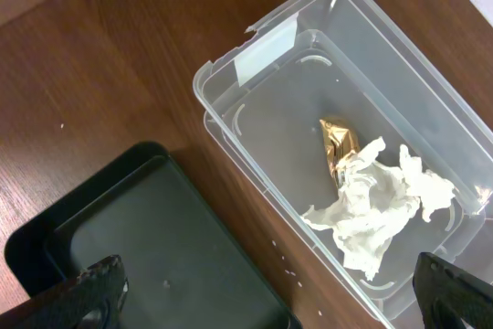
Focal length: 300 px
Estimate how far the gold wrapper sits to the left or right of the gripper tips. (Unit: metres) 0.075 m right
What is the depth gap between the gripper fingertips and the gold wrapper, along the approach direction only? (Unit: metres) 0.242 m
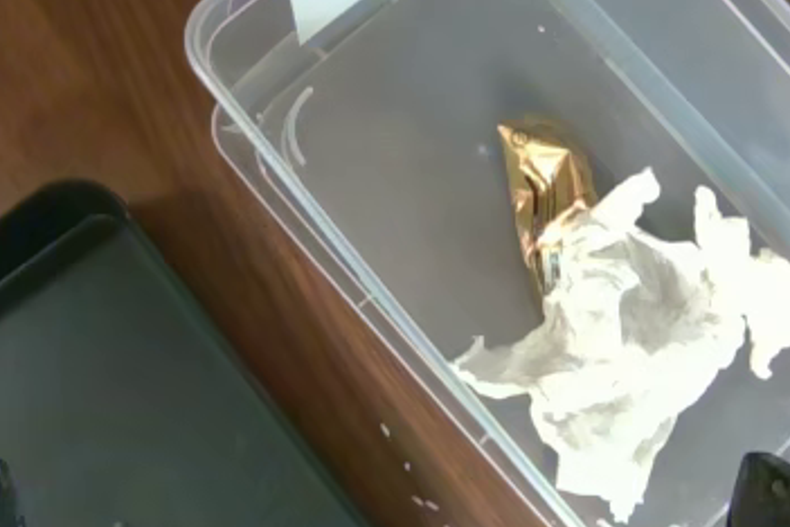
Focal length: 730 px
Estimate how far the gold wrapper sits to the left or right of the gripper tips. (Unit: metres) 0.075 m right
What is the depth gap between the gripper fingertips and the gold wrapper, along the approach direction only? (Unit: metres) 0.242 m
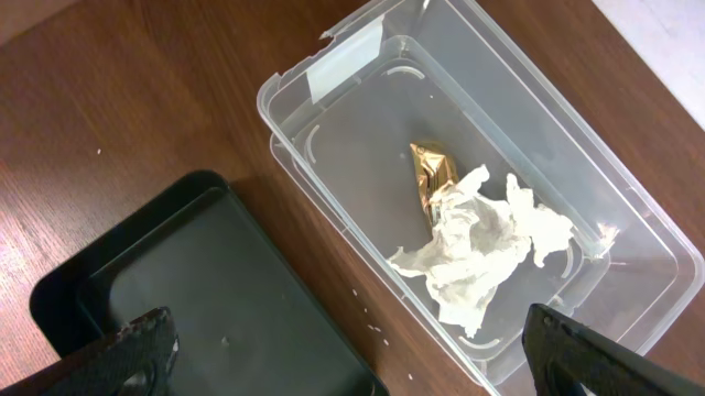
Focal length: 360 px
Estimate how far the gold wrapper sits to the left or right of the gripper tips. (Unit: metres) 0.075 m right
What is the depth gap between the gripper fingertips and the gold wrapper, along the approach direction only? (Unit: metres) 0.242 m
